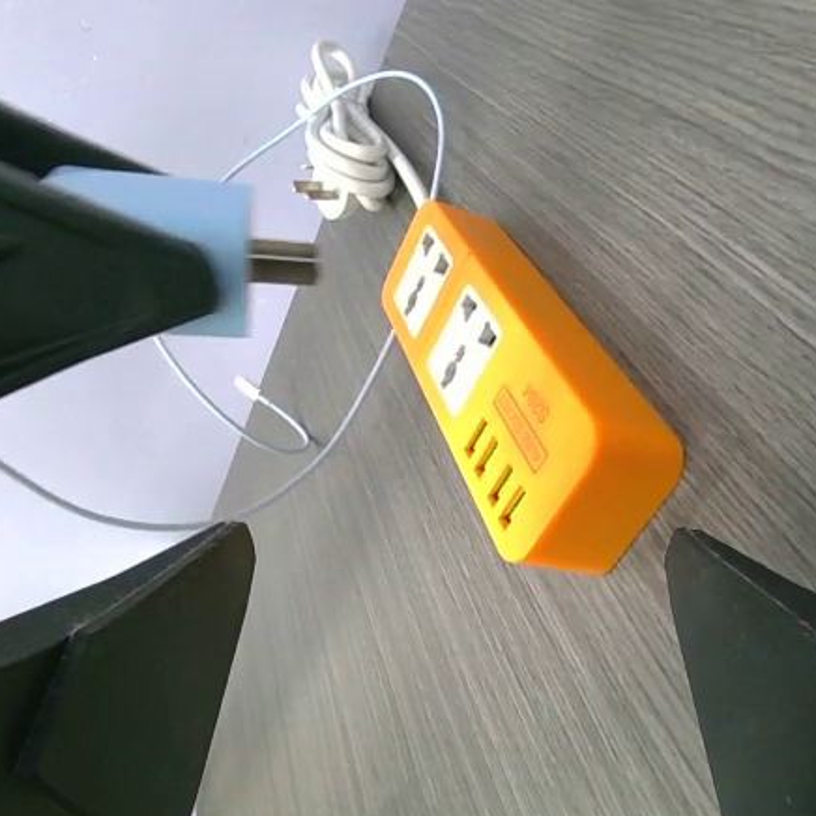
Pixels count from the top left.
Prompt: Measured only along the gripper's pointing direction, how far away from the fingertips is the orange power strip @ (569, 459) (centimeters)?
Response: Approximately 3.4 centimeters

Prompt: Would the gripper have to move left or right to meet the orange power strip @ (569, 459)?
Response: Right

